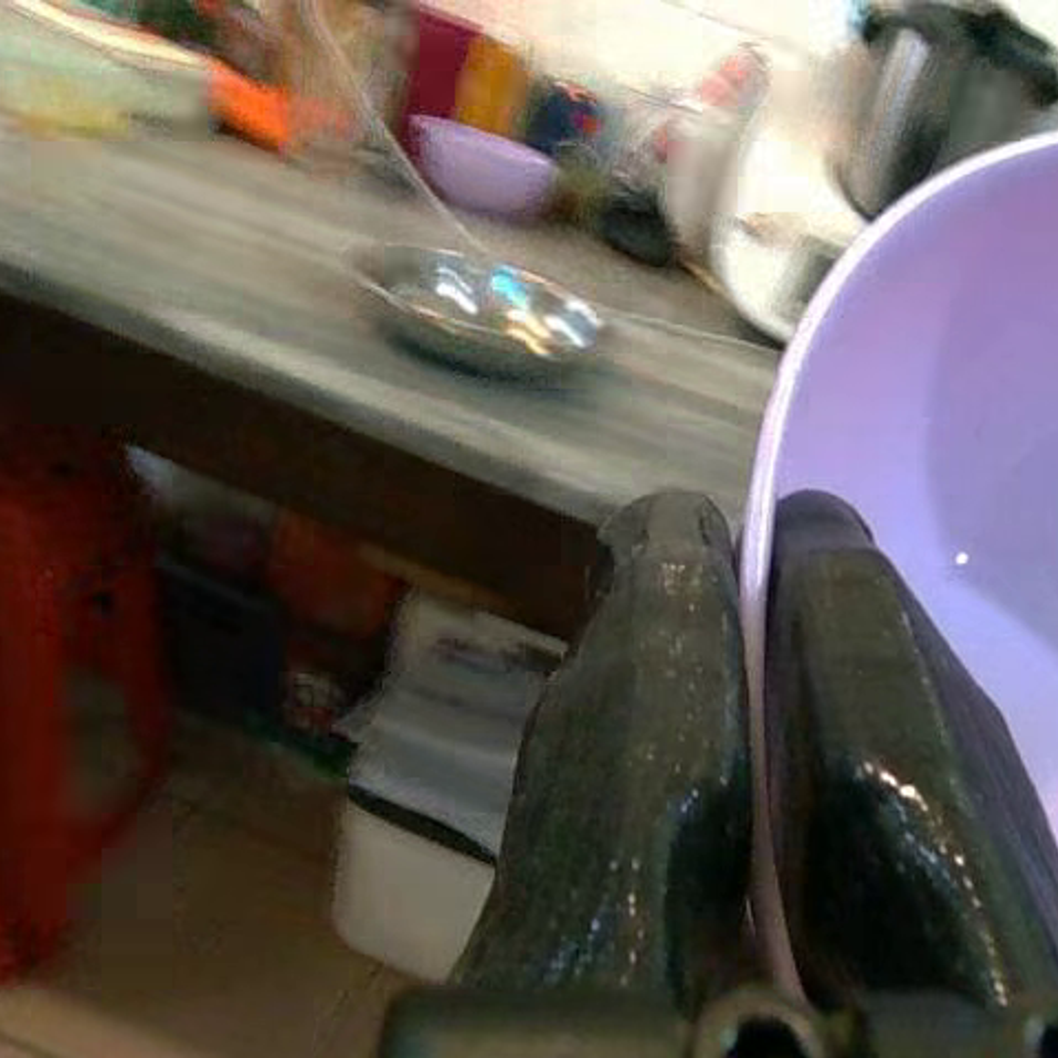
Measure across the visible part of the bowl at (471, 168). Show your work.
Physical size ~ 13.7 cm
Opposite edges: (416, 150), (550, 194)
Size in pixels = sqrt((550 - 416)**2 + (194 - 150)**2) = 141 px
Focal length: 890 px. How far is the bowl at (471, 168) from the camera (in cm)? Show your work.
Distance from the camera = focal length * physical size / size in pixels = 890 * 13.7 / 141 = 86.5 cm
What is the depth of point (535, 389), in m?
0.485
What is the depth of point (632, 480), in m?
0.414
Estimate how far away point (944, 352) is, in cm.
11.9
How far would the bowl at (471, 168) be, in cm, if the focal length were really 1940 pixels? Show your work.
Distance from the camera = focal length * physical size / size in pixels = 1940 * 13.7 / 141 = 188.5 cm
